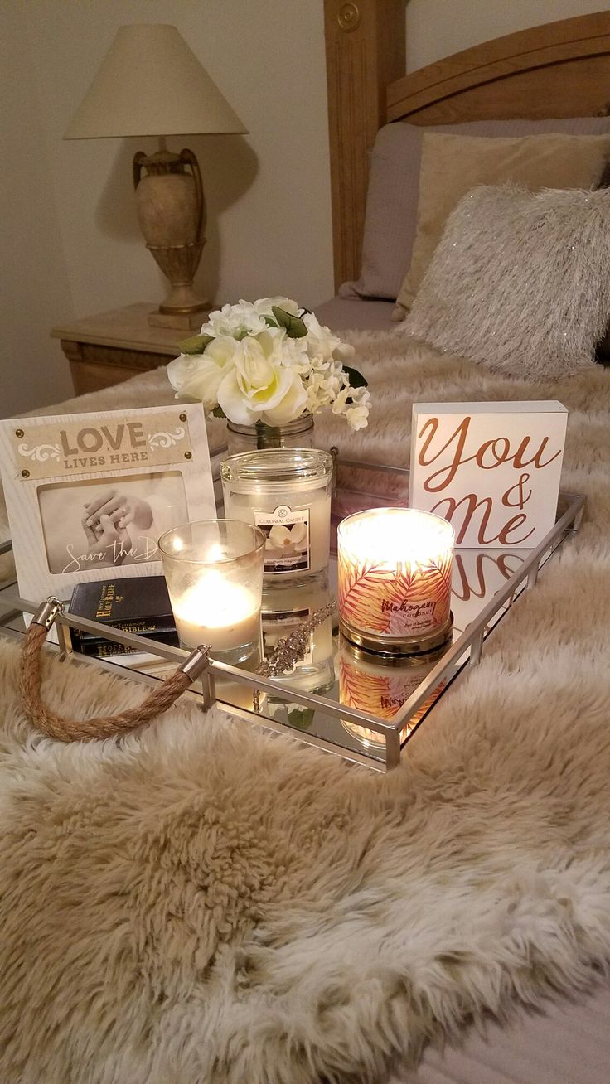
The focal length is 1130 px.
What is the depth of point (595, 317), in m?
1.571
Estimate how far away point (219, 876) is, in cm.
75.3
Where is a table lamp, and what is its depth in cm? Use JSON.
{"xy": [164, 176], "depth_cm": 228.1}
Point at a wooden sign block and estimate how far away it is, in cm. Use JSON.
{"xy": [489, 470], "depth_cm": 111.1}
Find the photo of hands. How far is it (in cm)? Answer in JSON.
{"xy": [108, 520], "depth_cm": 107.8}
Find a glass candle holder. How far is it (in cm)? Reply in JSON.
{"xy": [215, 585], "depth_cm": 95.4}
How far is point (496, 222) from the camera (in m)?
1.653
